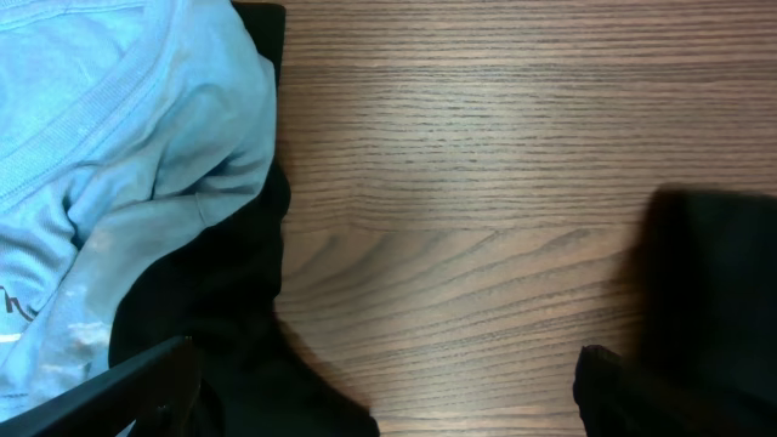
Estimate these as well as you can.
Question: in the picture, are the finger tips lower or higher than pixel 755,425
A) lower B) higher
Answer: B)

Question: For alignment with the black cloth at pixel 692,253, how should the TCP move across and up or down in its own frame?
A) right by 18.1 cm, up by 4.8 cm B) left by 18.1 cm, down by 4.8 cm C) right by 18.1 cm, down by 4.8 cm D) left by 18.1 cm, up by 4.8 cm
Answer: C)

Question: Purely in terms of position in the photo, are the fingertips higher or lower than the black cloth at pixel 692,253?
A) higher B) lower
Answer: B)

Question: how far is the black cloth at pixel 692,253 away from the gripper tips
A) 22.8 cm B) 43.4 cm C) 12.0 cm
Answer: A)

